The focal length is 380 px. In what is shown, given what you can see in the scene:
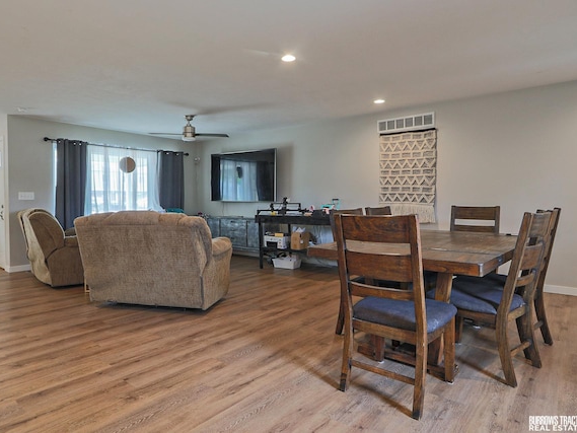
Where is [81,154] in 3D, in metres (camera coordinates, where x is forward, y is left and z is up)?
(6.00, 3.33, 0.99)

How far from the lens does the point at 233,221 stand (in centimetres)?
662

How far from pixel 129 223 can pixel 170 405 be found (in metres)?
1.86

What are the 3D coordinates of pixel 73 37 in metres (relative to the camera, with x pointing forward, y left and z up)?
(2.76, 1.59, 1.33)

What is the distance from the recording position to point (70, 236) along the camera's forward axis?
469 centimetres

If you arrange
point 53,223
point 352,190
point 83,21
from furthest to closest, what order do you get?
1. point 352,190
2. point 53,223
3. point 83,21

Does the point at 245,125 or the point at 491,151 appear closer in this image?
the point at 491,151

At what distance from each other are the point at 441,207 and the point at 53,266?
480 cm

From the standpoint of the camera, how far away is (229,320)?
323 centimetres

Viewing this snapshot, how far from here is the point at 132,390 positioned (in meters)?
2.05

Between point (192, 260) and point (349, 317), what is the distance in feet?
5.62

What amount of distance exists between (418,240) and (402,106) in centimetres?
379

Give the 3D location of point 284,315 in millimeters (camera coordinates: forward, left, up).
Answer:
(3377, 38, -888)

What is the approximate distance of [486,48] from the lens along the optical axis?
10.1 feet

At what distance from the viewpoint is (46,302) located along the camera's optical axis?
3802 mm

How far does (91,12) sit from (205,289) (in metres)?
2.26

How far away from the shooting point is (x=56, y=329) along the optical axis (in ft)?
9.88

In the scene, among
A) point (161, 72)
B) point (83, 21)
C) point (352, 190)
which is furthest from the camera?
point (352, 190)

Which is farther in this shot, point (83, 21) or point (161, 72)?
point (161, 72)

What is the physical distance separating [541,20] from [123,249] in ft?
12.2

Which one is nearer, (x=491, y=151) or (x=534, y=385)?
(x=534, y=385)

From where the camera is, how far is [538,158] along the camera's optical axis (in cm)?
423

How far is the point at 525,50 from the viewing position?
3130 millimetres
